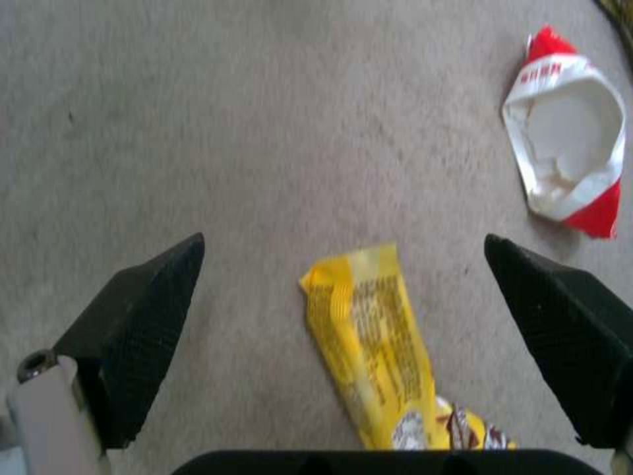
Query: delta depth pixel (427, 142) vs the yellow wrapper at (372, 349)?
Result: Around 6.8 centimetres
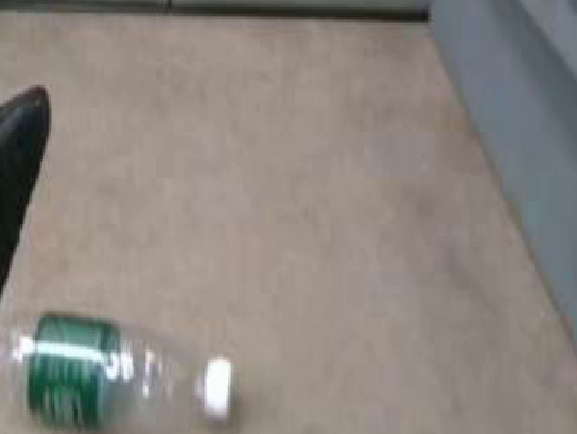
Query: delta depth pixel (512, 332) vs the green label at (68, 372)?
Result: Around 12.4 centimetres
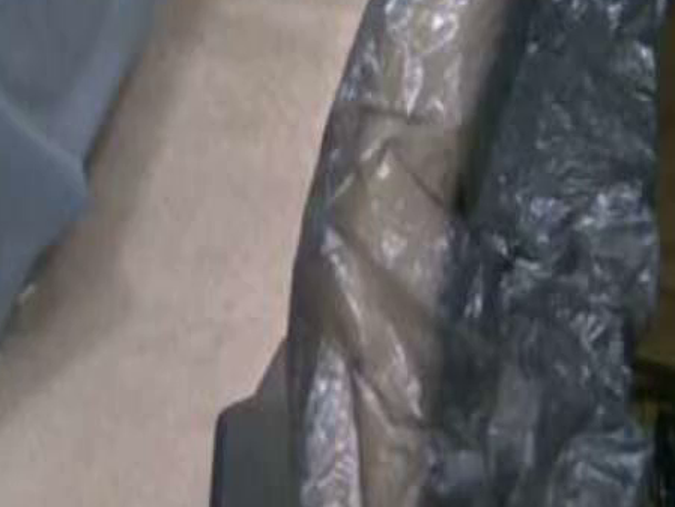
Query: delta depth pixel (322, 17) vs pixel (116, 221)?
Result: Around 35.9 centimetres
